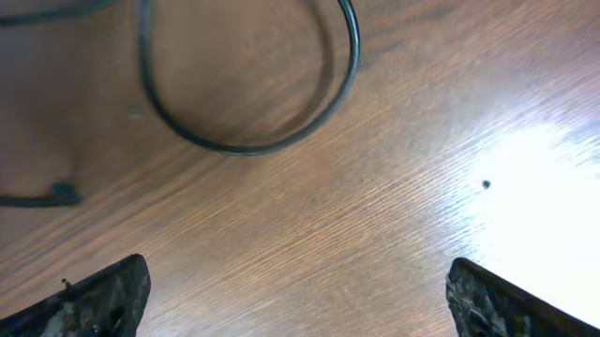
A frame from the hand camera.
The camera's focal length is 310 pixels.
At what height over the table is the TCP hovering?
Approx. 4.2 inches
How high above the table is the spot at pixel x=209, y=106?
Approx. 0.0 inches
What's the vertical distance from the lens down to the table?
Approx. 7.5 inches
